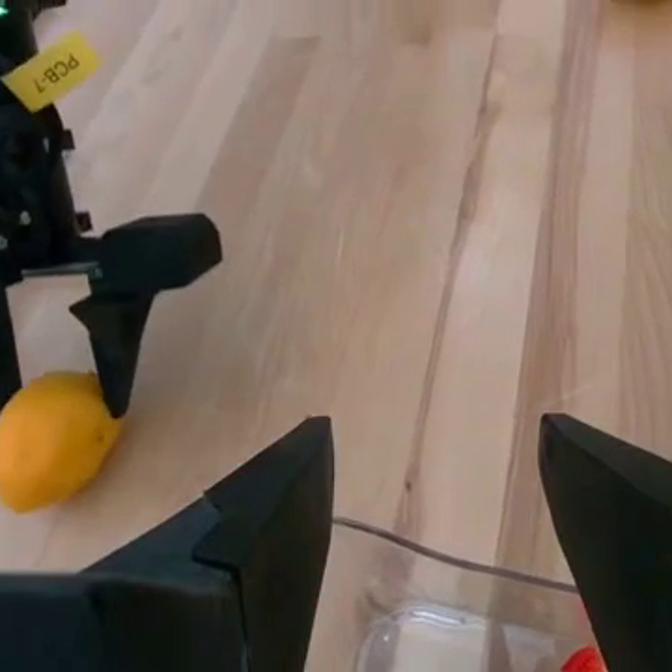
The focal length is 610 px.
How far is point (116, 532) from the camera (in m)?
0.32
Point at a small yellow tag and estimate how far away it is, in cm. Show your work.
Pixel: (49, 70)
Edge pixels: (17, 97), (91, 47)
Size in the image = sqrt((91 - 17)**2 + (97 - 47)**2) = 89 px
Real size ~ 3.9 cm
Distance = focal length * real size / size in the image = 610 * 3.9 / 89 = 26.7 cm
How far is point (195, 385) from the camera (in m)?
0.35
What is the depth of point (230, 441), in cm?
32.7
